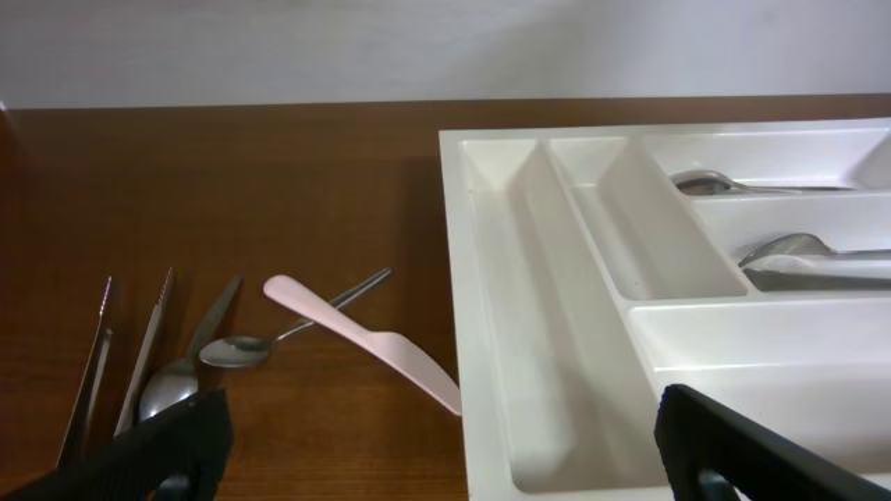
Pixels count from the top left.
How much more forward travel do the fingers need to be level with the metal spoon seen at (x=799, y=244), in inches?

About 9.8 inches.

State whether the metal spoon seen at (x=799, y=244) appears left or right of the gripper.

Right.

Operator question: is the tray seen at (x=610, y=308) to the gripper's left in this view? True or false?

False.

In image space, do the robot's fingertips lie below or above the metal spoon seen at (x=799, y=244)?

Below.

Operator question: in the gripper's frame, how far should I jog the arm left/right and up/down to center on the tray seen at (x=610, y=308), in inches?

Right: 3.7 inches and down: 2.8 inches.

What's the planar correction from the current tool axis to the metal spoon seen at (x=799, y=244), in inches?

Right: 10.9 inches and down: 3.0 inches.

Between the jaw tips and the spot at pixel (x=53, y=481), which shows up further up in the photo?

The jaw tips.

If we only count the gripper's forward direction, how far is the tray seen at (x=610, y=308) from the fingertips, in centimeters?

About 14.9 centimeters.

